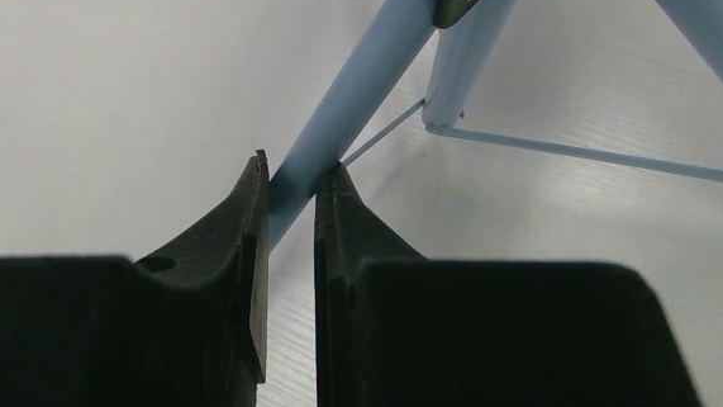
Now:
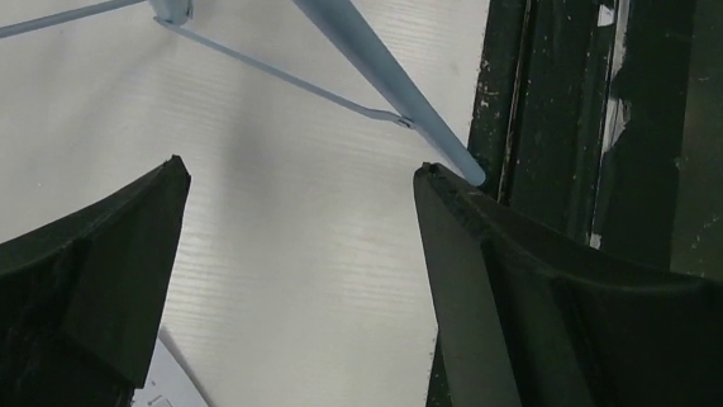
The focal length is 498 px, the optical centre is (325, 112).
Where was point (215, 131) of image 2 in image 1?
hidden
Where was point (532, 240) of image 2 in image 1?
on the gripper
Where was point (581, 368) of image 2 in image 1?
on the gripper
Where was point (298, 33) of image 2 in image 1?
[674, 198]
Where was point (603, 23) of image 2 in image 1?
out of view
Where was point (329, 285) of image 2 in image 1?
out of view
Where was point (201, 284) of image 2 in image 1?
out of view
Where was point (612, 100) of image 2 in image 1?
out of view
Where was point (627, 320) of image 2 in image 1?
on the gripper
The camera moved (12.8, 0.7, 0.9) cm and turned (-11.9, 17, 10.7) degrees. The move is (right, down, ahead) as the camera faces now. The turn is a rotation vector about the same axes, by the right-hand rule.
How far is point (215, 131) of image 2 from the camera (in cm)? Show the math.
Match in image 1: hidden, so can't triangulate
Depth by eye ≈ 31.2 cm
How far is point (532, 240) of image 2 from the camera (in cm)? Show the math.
Match in image 1: it moves with the camera, so can't triangulate
Depth by eye ≈ 8.6 cm
